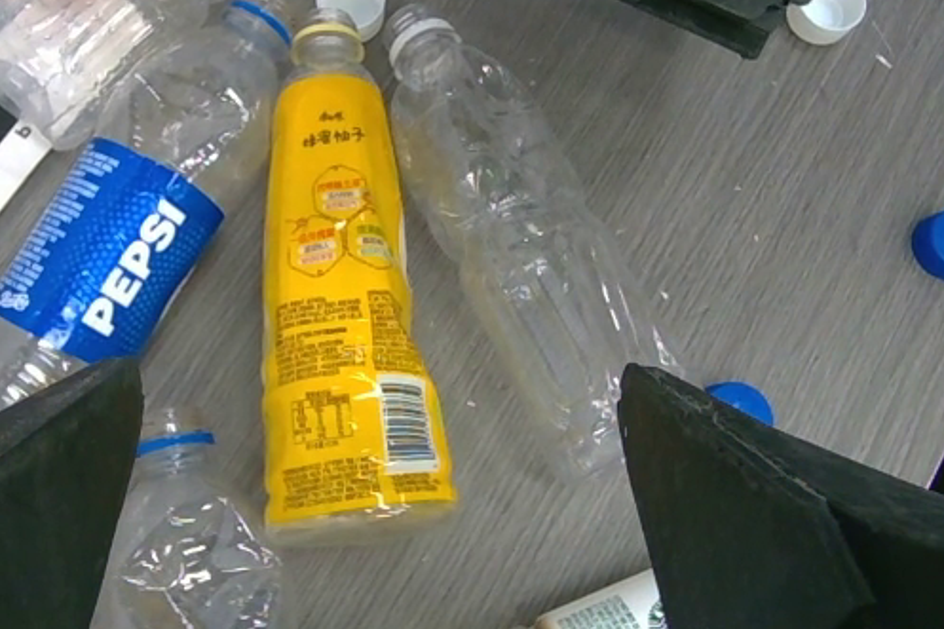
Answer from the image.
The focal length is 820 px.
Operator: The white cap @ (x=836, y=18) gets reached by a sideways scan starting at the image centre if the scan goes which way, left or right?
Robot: Right
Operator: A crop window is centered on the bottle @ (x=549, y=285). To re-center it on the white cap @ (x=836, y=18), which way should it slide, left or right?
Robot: Right
